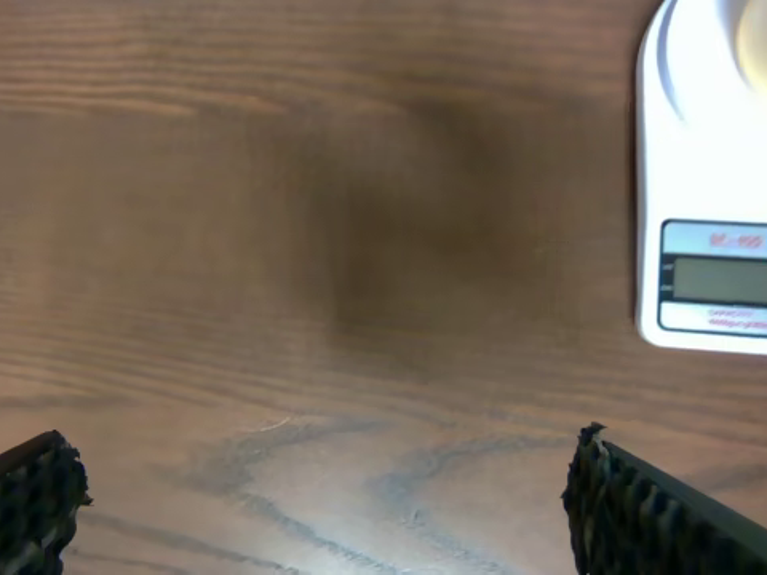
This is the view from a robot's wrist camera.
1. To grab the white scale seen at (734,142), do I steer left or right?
right
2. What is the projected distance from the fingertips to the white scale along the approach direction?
7.1 inches
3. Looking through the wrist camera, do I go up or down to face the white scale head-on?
up
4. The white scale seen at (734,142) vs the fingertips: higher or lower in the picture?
higher
